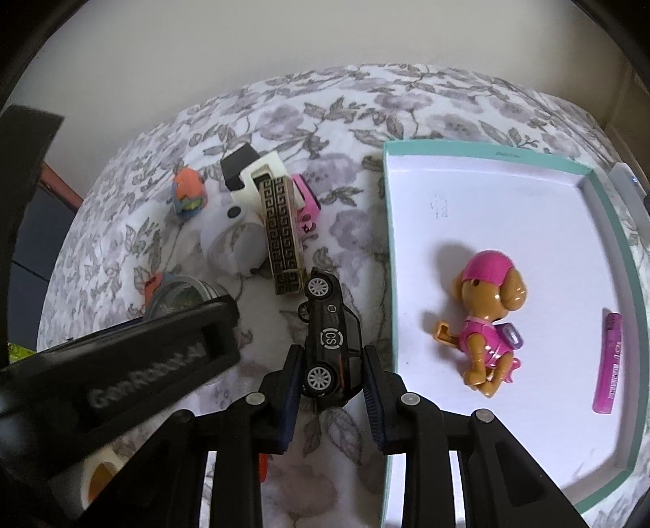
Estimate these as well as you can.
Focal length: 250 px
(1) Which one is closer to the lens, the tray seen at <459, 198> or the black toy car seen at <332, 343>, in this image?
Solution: The black toy car
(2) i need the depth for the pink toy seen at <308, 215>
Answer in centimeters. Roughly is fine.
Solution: 18 centimeters
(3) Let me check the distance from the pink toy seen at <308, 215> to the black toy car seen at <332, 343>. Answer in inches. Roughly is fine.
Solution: 4 inches
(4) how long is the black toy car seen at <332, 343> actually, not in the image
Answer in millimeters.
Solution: 64 millimeters
